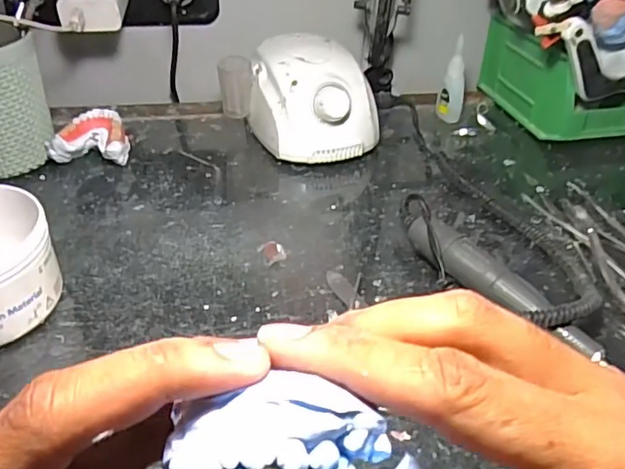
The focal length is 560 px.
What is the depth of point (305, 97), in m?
0.490
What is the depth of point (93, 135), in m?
0.485
